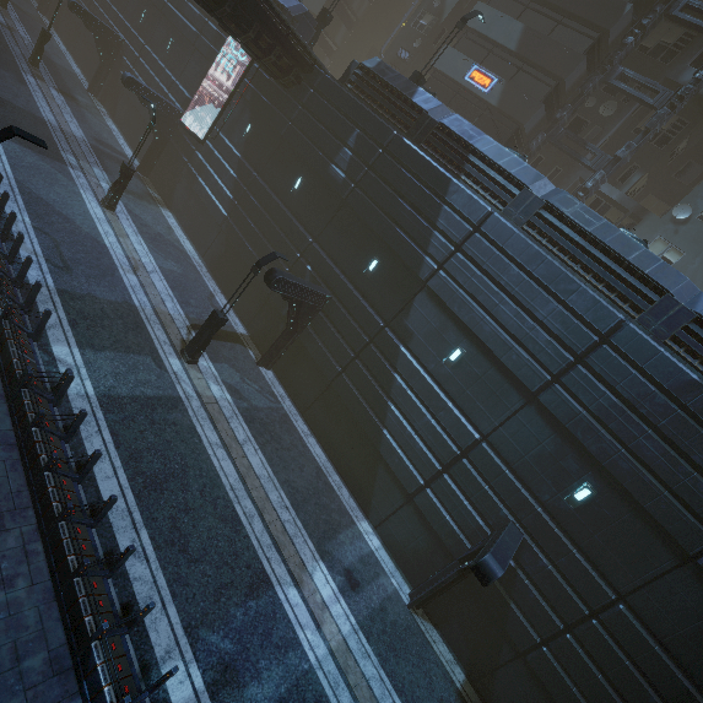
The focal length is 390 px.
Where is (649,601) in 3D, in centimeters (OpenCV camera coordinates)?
(872, 732, 1106)

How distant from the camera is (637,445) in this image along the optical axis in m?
11.5

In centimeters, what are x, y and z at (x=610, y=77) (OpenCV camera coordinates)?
(1491, -1569, 2274)

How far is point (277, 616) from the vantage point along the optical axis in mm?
10375

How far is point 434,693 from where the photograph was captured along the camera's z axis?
11908 mm

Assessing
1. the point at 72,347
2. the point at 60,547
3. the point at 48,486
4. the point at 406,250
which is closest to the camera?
the point at 60,547

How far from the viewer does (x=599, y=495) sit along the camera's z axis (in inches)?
473

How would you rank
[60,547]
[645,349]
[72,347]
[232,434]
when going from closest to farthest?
[60,547] → [645,349] → [72,347] → [232,434]

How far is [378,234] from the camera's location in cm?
1721

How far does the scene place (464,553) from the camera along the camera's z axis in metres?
13.6

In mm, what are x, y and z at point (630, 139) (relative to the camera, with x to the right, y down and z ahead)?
(17590, -13345, 24802)

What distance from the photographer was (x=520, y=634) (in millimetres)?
12505

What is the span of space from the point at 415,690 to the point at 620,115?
31024 mm

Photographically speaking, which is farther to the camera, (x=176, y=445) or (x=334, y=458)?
(x=334, y=458)

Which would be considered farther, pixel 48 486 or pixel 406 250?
pixel 406 250

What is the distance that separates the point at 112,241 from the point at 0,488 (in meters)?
13.5

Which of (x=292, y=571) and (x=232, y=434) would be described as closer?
(x=292, y=571)

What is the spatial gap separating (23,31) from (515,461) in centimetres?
4717

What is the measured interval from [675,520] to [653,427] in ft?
8.62

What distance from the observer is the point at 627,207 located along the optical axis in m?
23.1

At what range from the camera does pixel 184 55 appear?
27.1 metres

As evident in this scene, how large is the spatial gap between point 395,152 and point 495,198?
4.87 meters

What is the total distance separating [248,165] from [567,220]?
16.8 metres
